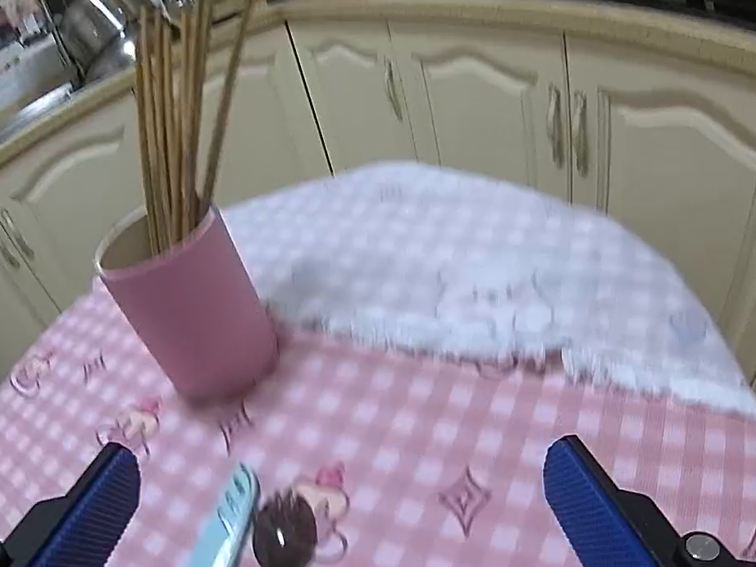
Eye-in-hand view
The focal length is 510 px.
Query: If the gripper is at the image centre, which way, right or left, must it move in the image to reach the pink cup?
Result: Left
Query: To set a sponge in the same half of the image as the pink cup, should the robot put it in the left or right half?
Result: Left
